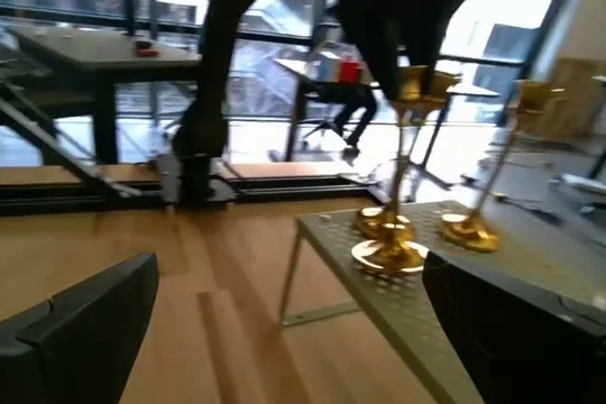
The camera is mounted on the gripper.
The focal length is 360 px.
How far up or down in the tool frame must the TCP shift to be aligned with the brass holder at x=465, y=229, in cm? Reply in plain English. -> It's 10.6 cm down in the gripper's frame.
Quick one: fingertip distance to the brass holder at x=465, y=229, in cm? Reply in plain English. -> That's about 34.0 cm.
